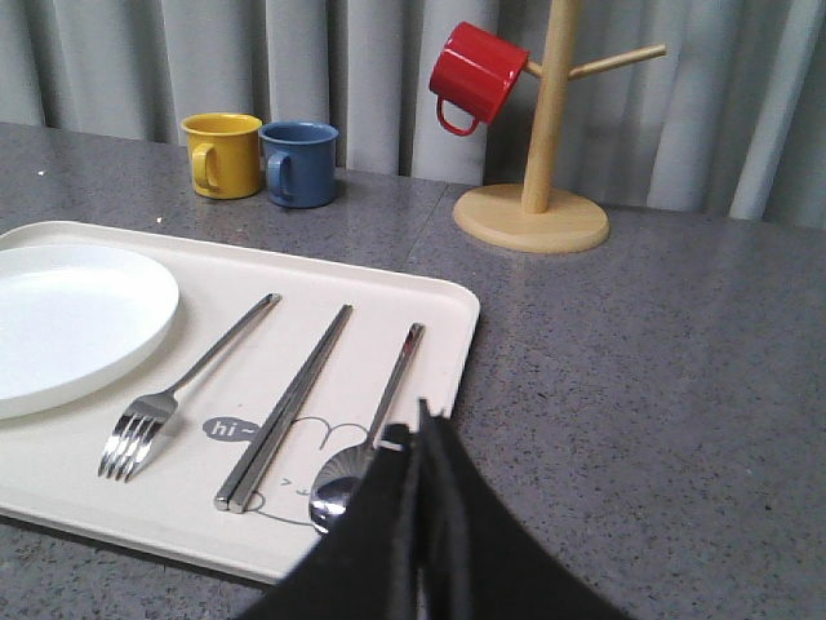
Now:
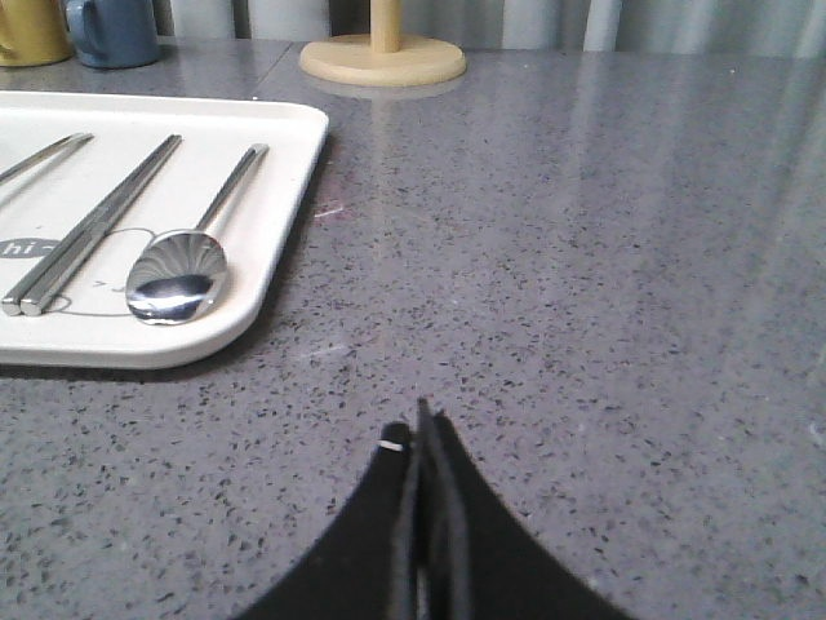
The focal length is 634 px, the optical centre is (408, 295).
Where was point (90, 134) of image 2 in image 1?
[280, 296]
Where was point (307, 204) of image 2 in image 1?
[456, 404]
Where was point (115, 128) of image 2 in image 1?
[298, 289]
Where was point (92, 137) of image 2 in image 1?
[281, 298]
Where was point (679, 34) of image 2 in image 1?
out of view
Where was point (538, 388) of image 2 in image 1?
out of view
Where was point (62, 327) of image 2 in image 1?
[258, 531]
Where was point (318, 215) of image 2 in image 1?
[465, 417]
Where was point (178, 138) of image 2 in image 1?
[350, 309]
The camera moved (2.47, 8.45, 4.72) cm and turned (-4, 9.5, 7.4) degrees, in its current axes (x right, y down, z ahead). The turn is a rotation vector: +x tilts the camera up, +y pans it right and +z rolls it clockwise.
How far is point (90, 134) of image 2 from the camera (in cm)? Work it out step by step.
In image 1: (280, 296)
Lens distortion: small
With the camera's turn undone = (280, 296) rotated by (4, -9.5, -7.4) degrees = (164, 275)
Shift in y = 275 - 134 = 141 px
Pixels from centre = 275 - 295 = -20 px
Depth = (focal length × move down - pixels from centre × move ahead) / shift = (634 × 8.45 - (-20) × 4.72) / 141 = (5357.3 - (-94.4)) / 141 = 5451.7 / 141 = 38.7 cm
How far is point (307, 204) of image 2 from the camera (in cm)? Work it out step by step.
In image 1: (456, 404)
Lens distortion: small
With the camera's turn undone = (456, 404) rotated by (4, -9.5, -7.4) degrees = (362, 359)
Shift in y = 359 - 204 = 155 px
Pixels from centre = 359 - 295 = 64 px
Depth = (focal length × move down - pixels from centre × move ahead) / shift = (634 × 8.45 - 64 × 4.72) / 155 = (5357.3 - 302.08) / 155 = 5055.22 / 155 = 32.6 cm
